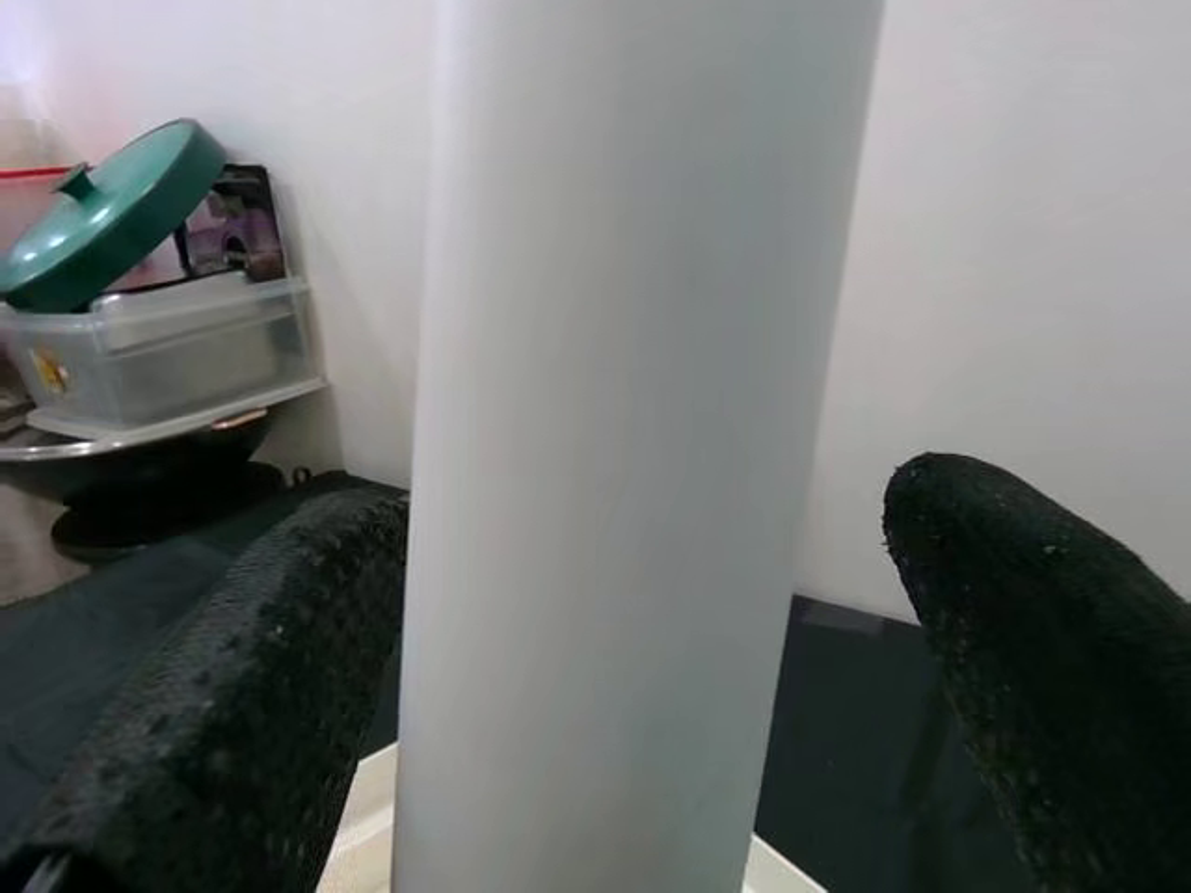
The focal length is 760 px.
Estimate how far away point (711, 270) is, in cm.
6.4
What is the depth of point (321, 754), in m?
0.070
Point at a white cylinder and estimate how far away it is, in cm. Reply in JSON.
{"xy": [646, 157], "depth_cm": 6.2}
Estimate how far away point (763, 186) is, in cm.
6.4
